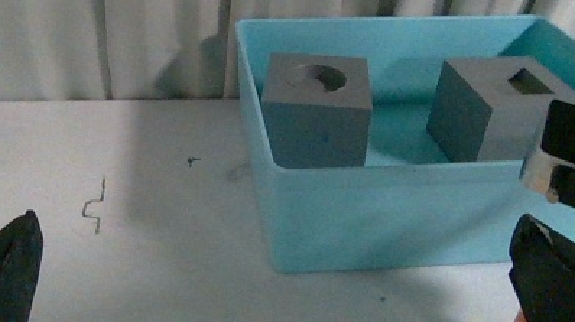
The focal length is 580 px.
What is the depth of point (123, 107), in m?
0.622
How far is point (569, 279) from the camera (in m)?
0.085
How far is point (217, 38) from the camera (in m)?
0.593
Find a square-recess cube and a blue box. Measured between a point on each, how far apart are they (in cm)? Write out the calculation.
Square-recess cube: pixel (317, 104), depth ≈ 46.1 cm
Blue box: pixel (406, 210), depth ≈ 38.9 cm
Gap in the image plane ≈ 8.5 cm
Depth gap = 46.1 − 38.9 = 7.2 cm
Total distance = √(gap in the image plane² + depth gap²) = √(8.5² + 7.2²) = 11.1 cm
